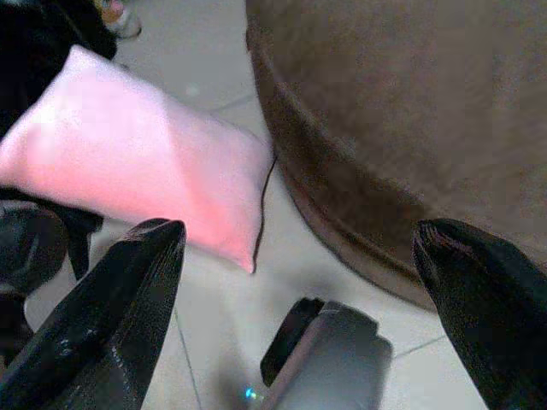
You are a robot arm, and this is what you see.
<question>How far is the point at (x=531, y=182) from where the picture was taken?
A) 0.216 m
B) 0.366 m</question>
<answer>A</answer>
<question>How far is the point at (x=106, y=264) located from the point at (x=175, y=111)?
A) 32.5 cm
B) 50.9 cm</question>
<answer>B</answer>
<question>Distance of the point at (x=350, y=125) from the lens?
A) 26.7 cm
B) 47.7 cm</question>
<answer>A</answer>
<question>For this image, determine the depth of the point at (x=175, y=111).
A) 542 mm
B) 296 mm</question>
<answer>A</answer>
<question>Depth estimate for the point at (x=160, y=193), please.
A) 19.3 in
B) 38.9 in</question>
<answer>A</answer>
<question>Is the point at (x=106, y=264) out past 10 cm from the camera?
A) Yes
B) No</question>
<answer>B</answer>
